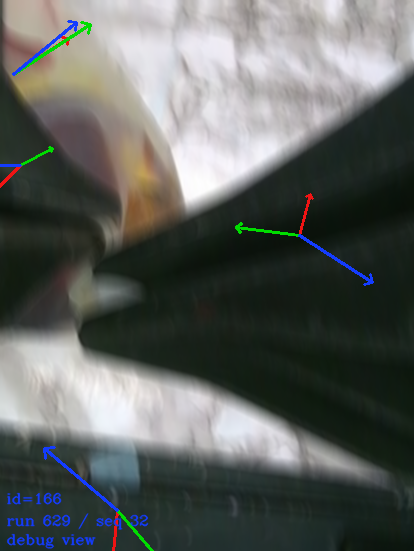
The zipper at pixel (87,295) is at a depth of 13 centimetres.
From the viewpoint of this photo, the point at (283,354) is 11 centimetres away.
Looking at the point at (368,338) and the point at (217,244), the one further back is the point at (217,244).
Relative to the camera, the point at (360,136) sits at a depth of 9 centimetres.
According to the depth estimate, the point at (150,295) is 11 centimetres from the camera.
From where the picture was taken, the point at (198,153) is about 39 centimetres away.
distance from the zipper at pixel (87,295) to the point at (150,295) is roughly 2 centimetres
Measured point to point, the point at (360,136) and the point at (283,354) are 4 centimetres apart.
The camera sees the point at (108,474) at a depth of 39 centimetres.
